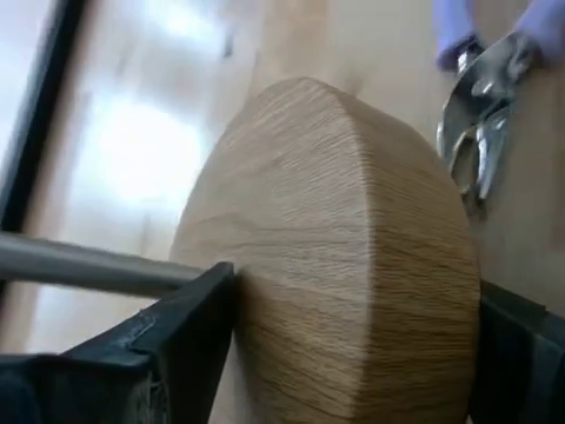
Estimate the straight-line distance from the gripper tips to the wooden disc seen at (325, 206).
About 33 millimetres.
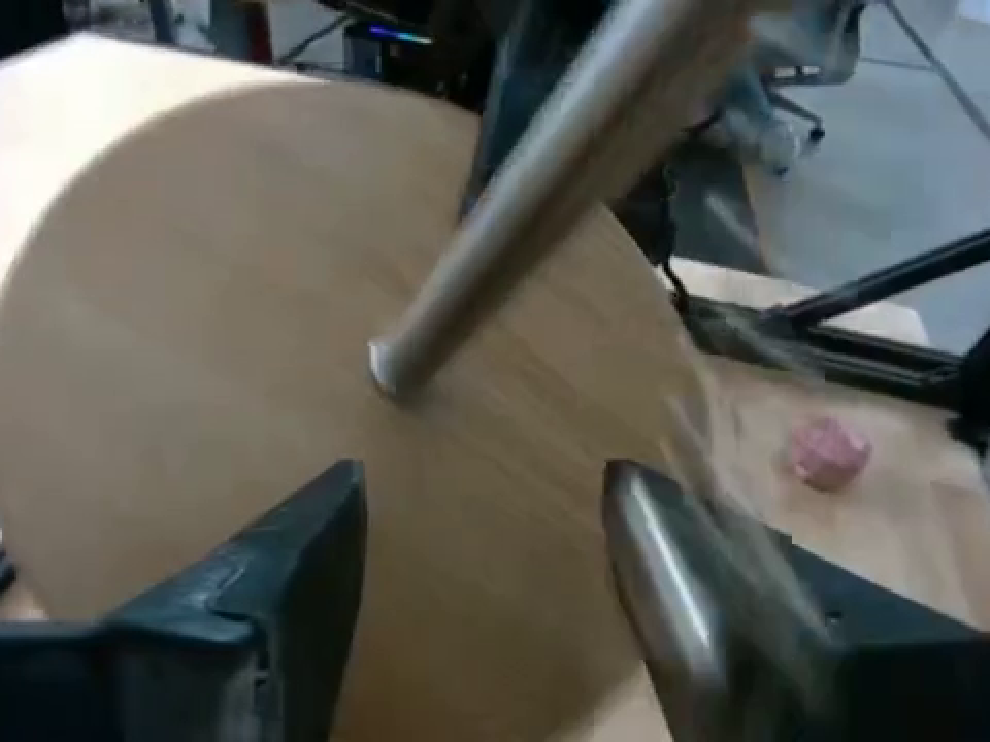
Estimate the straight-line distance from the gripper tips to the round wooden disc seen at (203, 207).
About 93 millimetres.
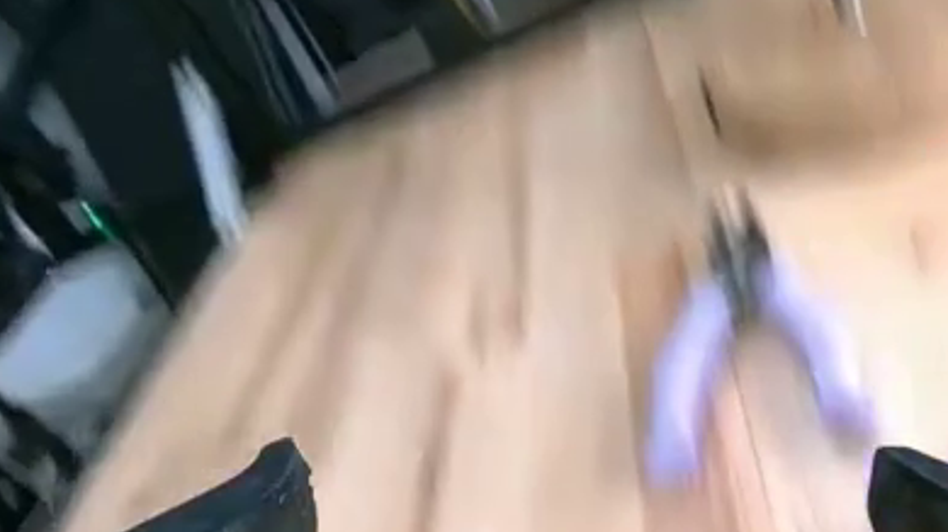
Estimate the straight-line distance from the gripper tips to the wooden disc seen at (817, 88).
About 275 millimetres.
